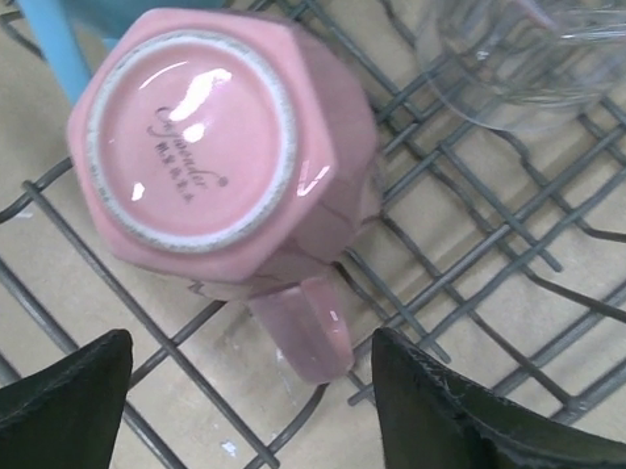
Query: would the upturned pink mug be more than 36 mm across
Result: Yes.
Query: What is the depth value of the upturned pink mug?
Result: About 109 mm.
